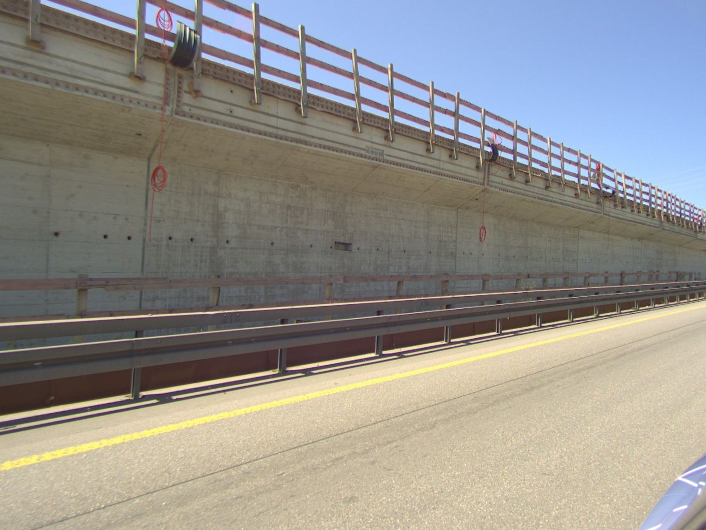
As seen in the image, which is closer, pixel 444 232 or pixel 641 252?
pixel 444 232

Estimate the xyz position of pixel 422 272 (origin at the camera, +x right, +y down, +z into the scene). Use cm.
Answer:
(209, 23, 1362)

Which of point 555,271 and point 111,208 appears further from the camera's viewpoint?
point 555,271

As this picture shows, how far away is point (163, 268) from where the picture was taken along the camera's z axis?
838 centimetres

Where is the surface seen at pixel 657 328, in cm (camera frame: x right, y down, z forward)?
(730, 146, 1098)

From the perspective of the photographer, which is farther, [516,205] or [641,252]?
[641,252]

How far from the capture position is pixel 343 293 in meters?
11.5

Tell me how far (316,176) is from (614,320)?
9.24 meters

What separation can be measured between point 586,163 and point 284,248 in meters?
14.9

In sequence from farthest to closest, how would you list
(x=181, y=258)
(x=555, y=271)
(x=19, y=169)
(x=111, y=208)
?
1. (x=555, y=271)
2. (x=181, y=258)
3. (x=111, y=208)
4. (x=19, y=169)

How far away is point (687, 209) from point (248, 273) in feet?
108

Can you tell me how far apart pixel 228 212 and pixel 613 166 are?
1987 centimetres

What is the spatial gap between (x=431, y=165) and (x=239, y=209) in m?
5.57

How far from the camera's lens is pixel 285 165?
9736 mm

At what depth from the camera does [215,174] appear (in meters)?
9.07

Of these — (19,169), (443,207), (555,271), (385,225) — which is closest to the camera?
(19,169)

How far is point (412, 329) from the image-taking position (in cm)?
775

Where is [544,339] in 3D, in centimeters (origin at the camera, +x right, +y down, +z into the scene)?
(386, 145, 914)

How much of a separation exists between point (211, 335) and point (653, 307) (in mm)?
16609

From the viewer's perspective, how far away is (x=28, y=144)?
272 inches

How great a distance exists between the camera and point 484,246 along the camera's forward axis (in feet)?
52.5

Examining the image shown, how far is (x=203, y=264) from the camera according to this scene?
894 centimetres

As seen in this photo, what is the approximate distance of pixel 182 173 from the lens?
8.59 metres
